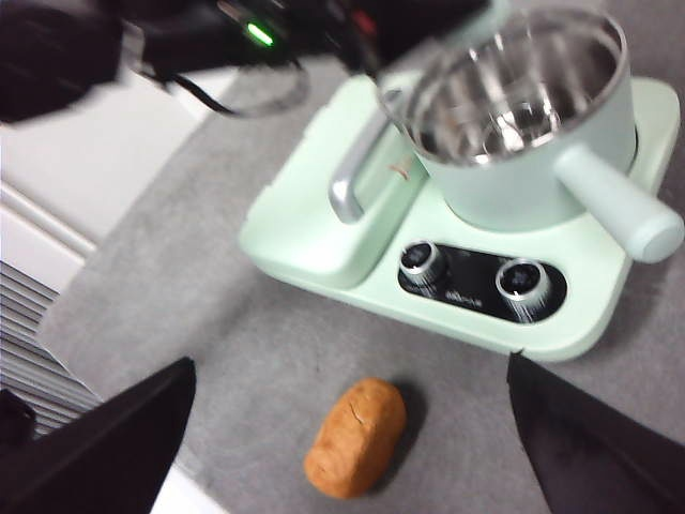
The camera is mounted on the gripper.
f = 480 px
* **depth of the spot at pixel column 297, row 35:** 30.2 cm
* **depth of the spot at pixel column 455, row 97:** 37.8 cm
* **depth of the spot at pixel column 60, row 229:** 141.5 cm
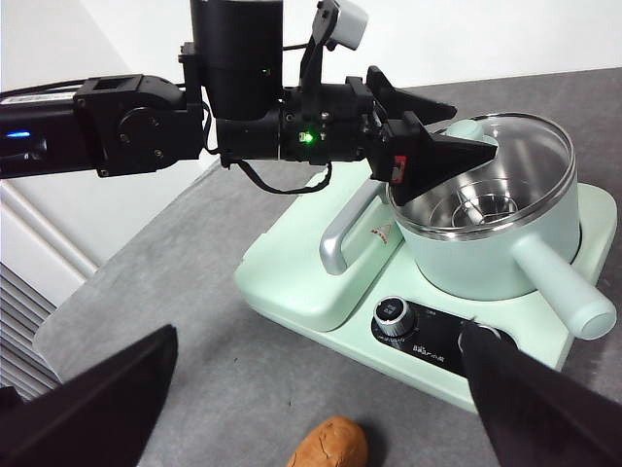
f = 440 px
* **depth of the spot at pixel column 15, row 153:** 28.3 cm
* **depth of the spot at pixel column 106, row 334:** 71.7 cm
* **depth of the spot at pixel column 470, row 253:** 35.3 cm
